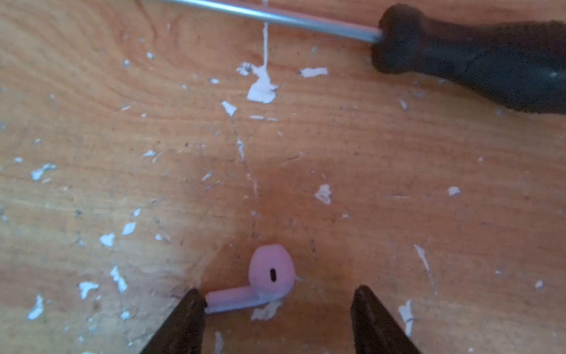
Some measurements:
### Is it more than 6 cm from the camera to the lilac earbud @ (271, 271)?
yes

### i need the depth for point (151, 300)
Measure in cm.
10.3 cm

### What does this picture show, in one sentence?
It shows dark gripper fingertips near a pinkish-lilac earbud on a white-flecked wooden surface, with a black-handled screwdriver lying behind it.

### From this vantage point, how far off is point (66, 267) in cm?
10.0 cm

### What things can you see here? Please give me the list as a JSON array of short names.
["screwdriver with a black handle", "pinkish-lilac earbud", "wooden surface with white flecks", "dark gripper fingertips"]

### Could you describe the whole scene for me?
A small pinkish-lilac object that looks like an earbud lies on a worn, orange-brown wooden surface scattered with white flecks and scratches. A screwdriver with a black handle and metal shaft lies across the top of the view. Two dark, blurry gripper fingertips reach in from the bottom edge, one of them close to the earbud.

